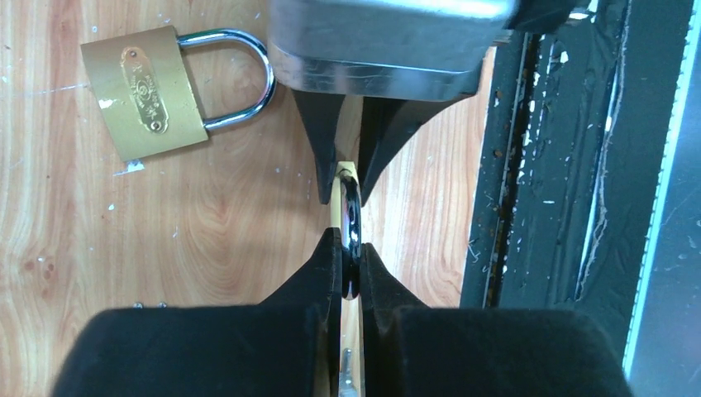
The spot at (309,186) vs the spot at (465,41), which is nearer the lens? Tell me briefly.
The spot at (465,41).
Please report the distance between the lens and the spot at (291,159). Round it. Answer in a sentence.
I'd estimate 23 centimetres.
Tell me the distance between the camera and the spot at (431,126). Round it. Tell me briefly.
Looks like 24 centimetres.
Which sits in front relative to the camera, the spot at (610,158) or the spot at (137,87)? Answer in a sentence.
That's the spot at (137,87).
